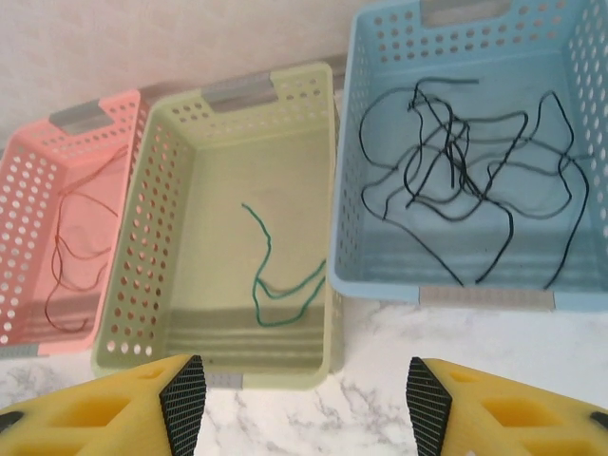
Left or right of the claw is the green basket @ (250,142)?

left

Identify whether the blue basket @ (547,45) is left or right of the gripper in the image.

right

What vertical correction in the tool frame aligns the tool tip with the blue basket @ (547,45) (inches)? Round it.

3 inches up

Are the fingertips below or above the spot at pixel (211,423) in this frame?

above

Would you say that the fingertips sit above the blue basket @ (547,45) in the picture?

no

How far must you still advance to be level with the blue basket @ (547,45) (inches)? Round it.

approx. 14 inches

